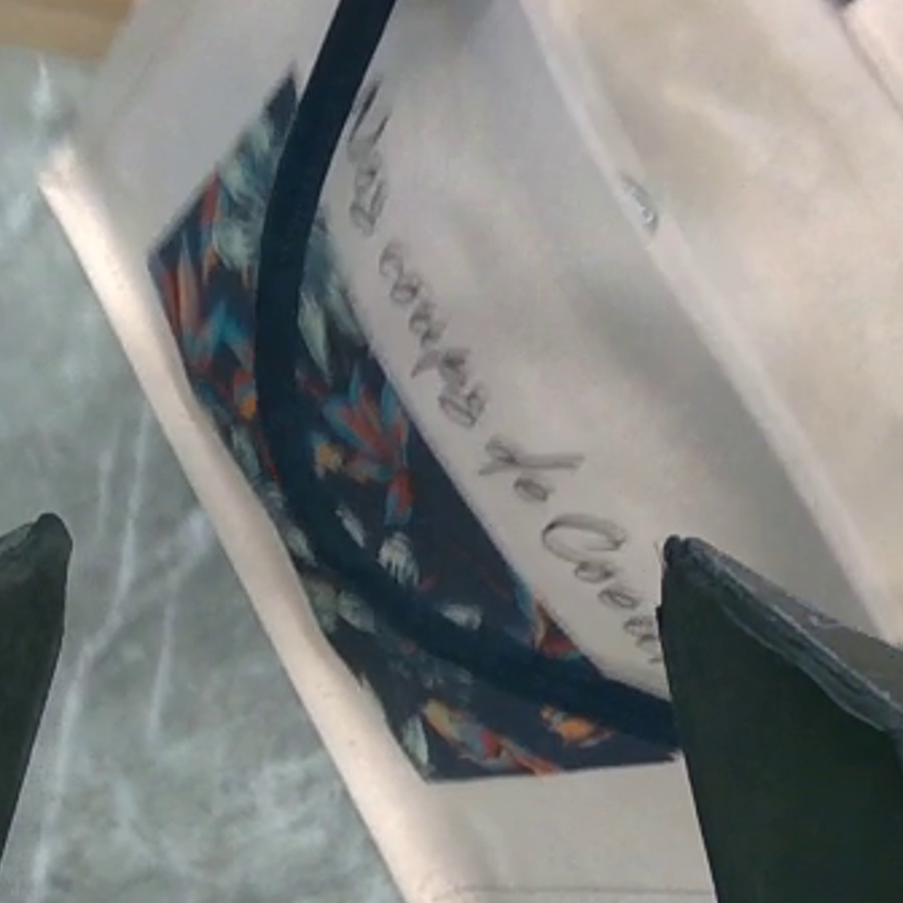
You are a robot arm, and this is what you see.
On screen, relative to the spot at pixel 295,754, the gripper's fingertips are higher.
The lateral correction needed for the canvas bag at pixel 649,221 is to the right.
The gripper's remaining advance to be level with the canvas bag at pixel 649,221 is 8 cm.
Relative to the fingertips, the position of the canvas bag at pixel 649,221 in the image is higher.
